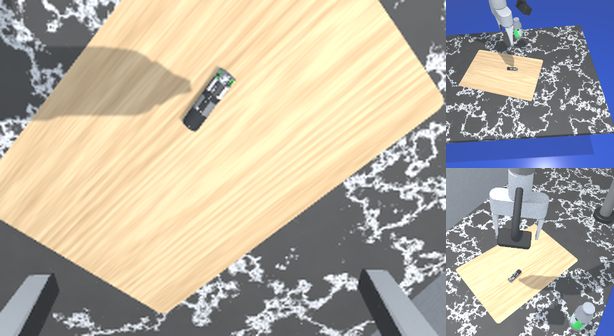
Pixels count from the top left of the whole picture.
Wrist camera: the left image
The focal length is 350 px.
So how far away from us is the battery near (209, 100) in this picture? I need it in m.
0.262 meters.
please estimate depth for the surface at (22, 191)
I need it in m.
The depth is 0.307 meters.
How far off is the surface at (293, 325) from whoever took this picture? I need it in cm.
Its depth is about 41.3 centimeters.
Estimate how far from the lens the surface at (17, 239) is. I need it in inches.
I'd say 13.1 inches.
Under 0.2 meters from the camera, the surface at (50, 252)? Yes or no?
No
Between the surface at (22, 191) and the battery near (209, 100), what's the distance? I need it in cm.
I'd say 18.8 centimeters.
